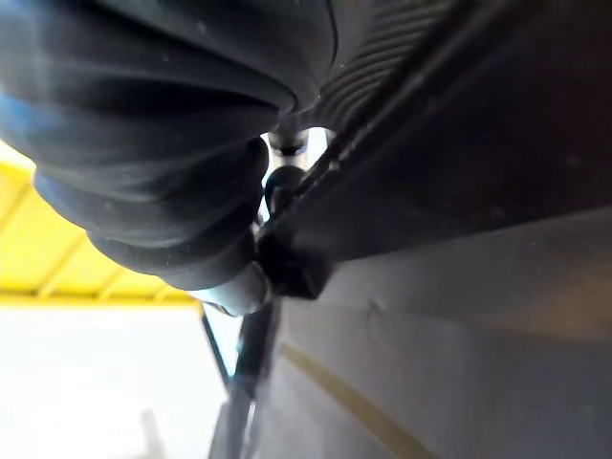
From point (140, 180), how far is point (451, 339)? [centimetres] 6.3 centimetres
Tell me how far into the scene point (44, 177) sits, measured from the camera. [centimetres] 4.9 centimetres
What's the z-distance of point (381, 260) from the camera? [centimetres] 7.0 centimetres
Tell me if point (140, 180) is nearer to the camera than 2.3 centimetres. nope
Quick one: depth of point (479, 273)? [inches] 2.1 inches
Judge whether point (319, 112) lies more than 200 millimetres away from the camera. nope
